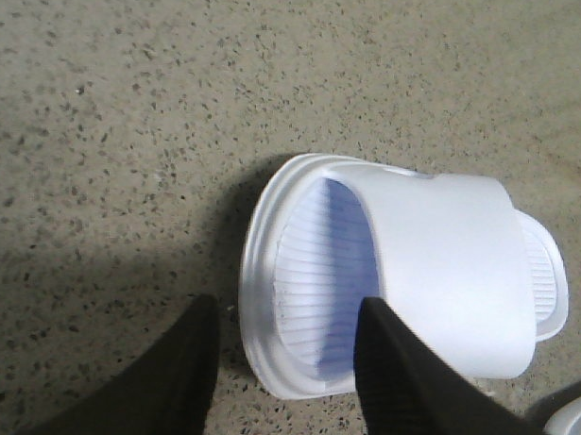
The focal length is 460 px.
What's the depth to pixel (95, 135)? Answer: 15.5 cm
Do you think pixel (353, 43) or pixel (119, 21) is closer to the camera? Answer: pixel (119, 21)
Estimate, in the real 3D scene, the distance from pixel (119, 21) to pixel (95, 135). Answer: 4.5 cm
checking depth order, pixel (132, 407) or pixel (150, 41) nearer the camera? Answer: pixel (132, 407)
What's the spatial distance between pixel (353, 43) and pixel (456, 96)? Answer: 9.5 cm
